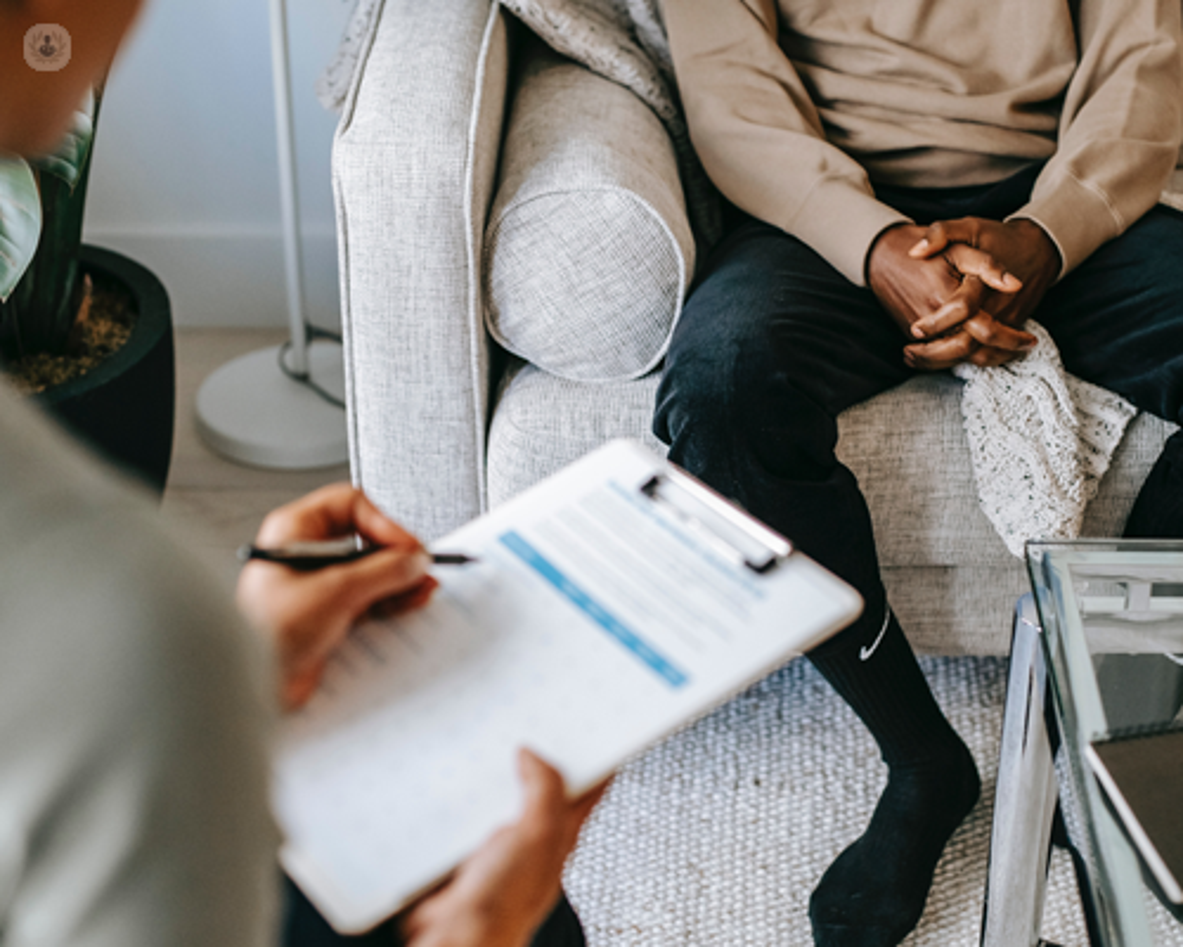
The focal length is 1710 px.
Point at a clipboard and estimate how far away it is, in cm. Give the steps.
Location: (535, 673)
Edge pixels: (285, 844), (758, 522)
Size in the image = √((758 - 285)² + (844 - 522)²) = 572 px
Physical size ≈ 30.0 cm
Depth = focal length · physical size / size in the image = 1710 · 30.0 / 572 = 89.7 cm
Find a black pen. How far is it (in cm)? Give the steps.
Location: (334, 555)
Edge pixels: (240, 552), (476, 559)
Size in the image = √((476 - 240)² + (559 - 552)²) = 236 px
Physical size ≈ 12.5 cm
Depth = focal length · physical size / size in the image = 1710 · 12.5 / 236 = 90.6 cm
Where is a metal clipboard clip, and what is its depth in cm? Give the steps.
Location: (718, 522)
Edge pixels: (649, 479), (779, 562)
Size in the image = √((779 - 649)² + (562 - 479)²) = 154 px
Physical size ≈ 8.7 cm
Depth = focal length · physical size / size in the image = 1710 · 8.7 / 154 = 96.6 cm
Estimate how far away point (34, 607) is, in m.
0.61
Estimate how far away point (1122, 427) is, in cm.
139.3
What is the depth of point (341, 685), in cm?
87.3
